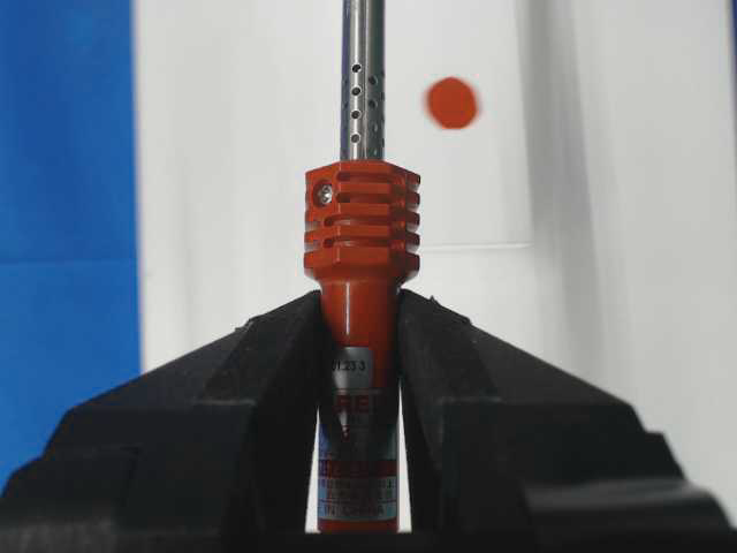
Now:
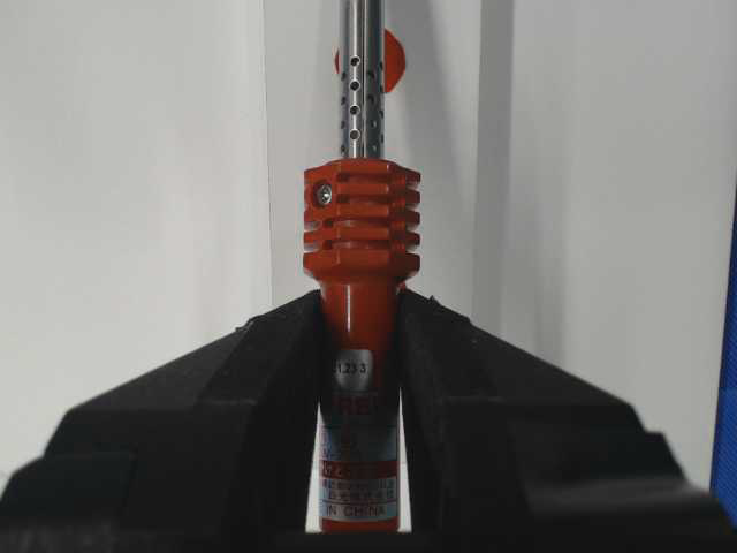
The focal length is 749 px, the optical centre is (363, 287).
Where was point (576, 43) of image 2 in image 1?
out of view
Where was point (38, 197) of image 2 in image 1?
[193, 58]
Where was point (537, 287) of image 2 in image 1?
[579, 127]
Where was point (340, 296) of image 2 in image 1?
moved
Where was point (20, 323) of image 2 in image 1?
[172, 154]
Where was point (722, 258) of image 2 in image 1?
[727, 105]
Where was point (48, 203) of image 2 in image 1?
[201, 62]
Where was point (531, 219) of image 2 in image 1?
[569, 73]
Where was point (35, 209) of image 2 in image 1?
[190, 66]
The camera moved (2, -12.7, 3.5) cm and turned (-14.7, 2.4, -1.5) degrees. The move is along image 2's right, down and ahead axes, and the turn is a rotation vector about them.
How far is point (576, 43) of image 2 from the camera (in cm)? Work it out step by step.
Match in image 1: out of view, so can't triangulate
Depth by eye: about 21.0 cm
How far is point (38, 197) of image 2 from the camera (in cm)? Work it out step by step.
Match in image 1: (193, 58)
Lens distortion: small
Corrected for the turn = (193, 58) rotated by (14.7, -2.4, 1.5) degrees = (145, -186)
Shift in y = -186 - 197 = -383 px
Pixels from centre = -186 - 287 = -473 px
Depth = (focal length * move down - pixels from centre * move ahead) / shift = (749 * (-12.7) - (-473) * 3.5) / (-383) = (-9512.3 - (-1655.5)) / (-383) = -7856.8 / (-383) = 20.5 cm
